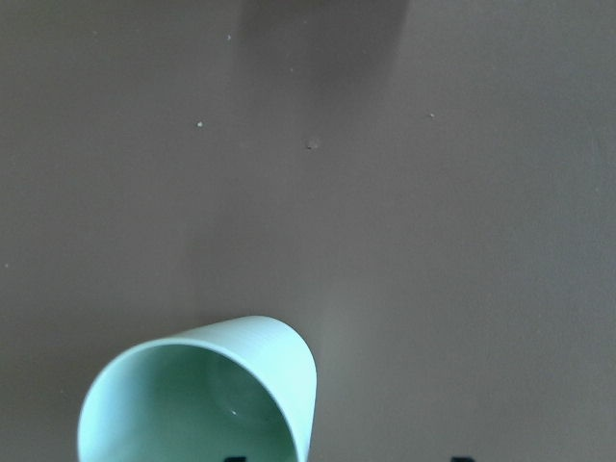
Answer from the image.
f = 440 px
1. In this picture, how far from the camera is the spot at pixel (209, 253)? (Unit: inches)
9 in.
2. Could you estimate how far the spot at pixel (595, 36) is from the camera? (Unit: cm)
19 cm.
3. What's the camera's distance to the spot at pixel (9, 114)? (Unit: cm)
25 cm.
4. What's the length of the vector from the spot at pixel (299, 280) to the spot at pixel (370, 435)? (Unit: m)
0.08 m.
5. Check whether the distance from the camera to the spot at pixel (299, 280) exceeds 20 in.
No.
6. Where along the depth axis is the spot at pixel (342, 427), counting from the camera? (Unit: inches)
8 in.
